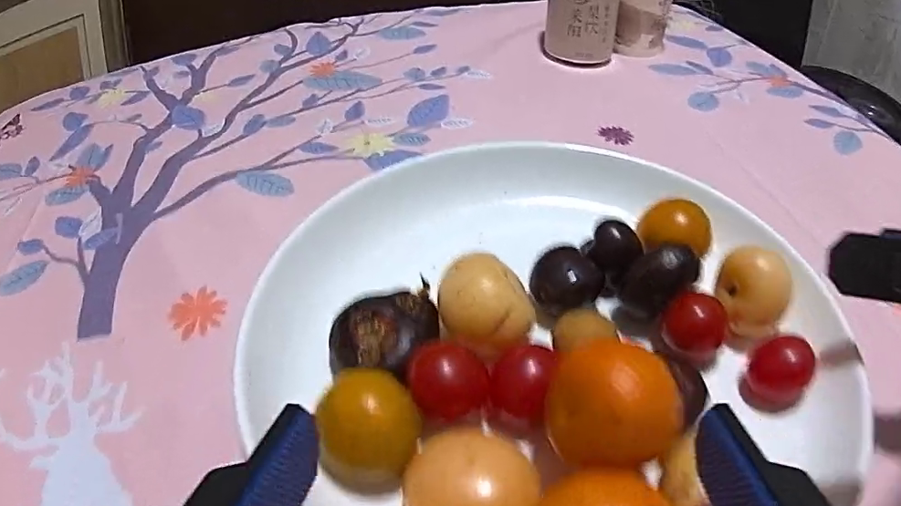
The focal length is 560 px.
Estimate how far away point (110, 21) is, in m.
0.91
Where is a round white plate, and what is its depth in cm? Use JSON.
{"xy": [369, 251], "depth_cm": 26.1}
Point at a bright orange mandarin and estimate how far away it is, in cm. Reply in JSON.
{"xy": [612, 403], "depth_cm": 16.2}
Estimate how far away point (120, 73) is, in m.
0.47
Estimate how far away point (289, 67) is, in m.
0.46
